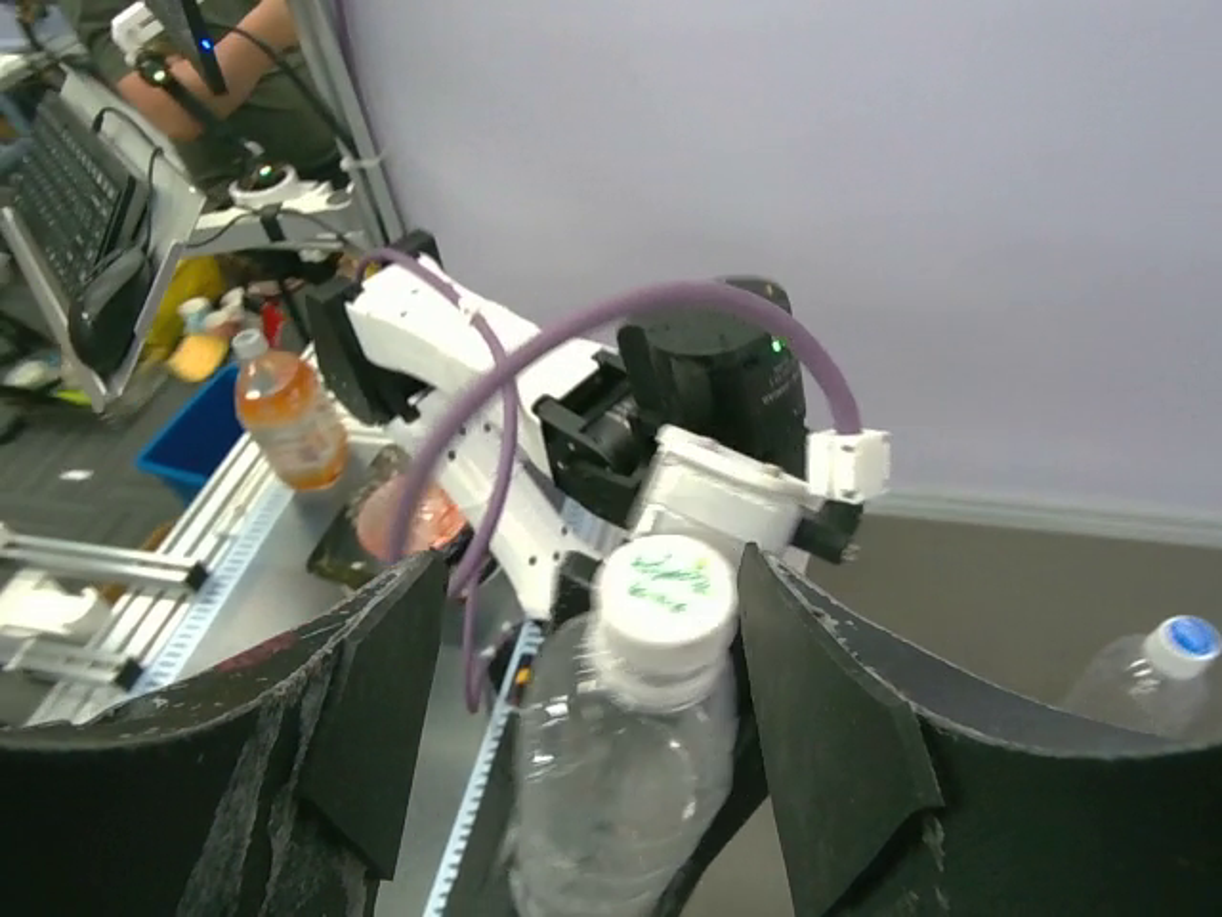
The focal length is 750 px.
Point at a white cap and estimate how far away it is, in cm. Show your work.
Position in the image: (1186, 640)
Opposite edges: (1158, 671), (1208, 622)
Span in the image = √((1208 − 1158)² + (671 − 622)²) = 70 px
Actual span ≈ 4.1 cm
Distance from the camera = focal length × actual span / span in the image = 750 × 4.1 / 70 = 43.9 cm
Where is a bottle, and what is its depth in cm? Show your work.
Position in the image: (631, 717)
Opposite edges: (521, 721), (734, 733)
Span in the image = √((734 − 521)² + (733 − 721)²) = 213 px
Actual span ≈ 5.4 cm
Distance from the camera = focal length × actual span / span in the image = 750 × 5.4 / 213 = 19.0 cm
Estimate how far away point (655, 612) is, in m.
0.156
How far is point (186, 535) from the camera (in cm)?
87.9
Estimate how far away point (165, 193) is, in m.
0.576
